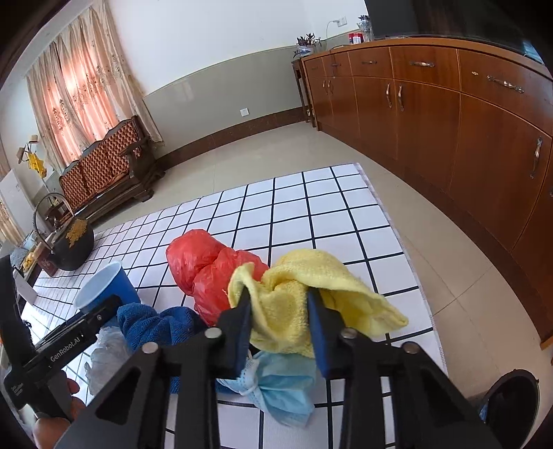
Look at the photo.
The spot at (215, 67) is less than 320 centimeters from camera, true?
yes

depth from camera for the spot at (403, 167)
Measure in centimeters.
Looks like 94.0 centimeters.

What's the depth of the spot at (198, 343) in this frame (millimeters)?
Its depth is about 69 millimeters.

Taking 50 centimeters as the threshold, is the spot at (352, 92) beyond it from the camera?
yes

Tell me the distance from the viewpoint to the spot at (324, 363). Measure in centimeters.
6.4 centimeters from the camera.

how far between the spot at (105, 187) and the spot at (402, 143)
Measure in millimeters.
Roughly 2448 millimeters.

